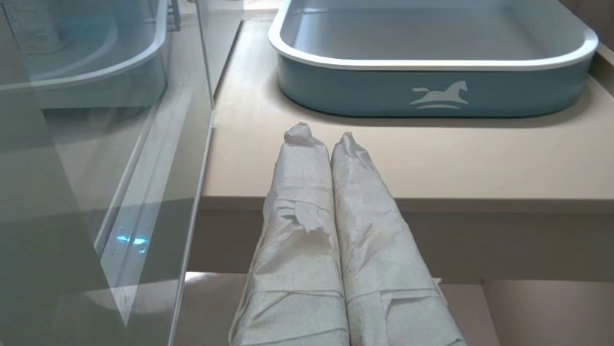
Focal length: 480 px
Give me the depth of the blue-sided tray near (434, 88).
Roughly 486 millimeters.
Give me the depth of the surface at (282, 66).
Roughly 534 millimeters.
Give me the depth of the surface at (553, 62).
Roughly 473 millimeters.
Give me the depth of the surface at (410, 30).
Roughly 713 millimeters.
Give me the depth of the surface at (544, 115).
Roughly 506 millimeters.
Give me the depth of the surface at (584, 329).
Roughly 591 millimeters.
